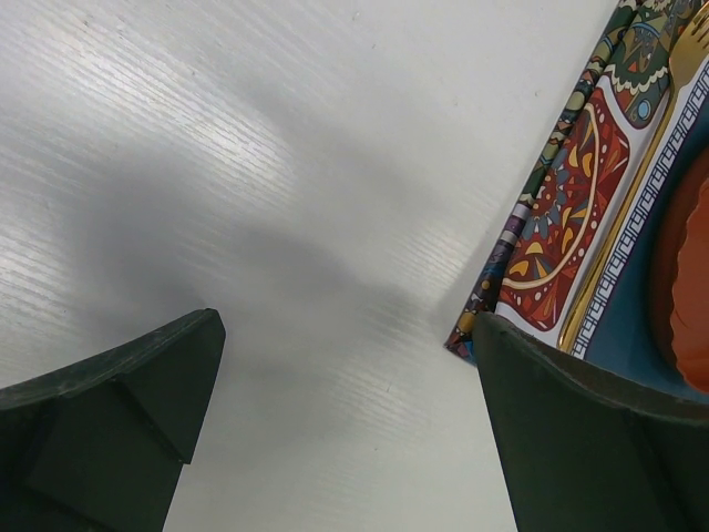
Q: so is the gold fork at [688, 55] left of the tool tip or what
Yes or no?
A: no
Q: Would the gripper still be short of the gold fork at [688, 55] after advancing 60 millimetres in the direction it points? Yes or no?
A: yes
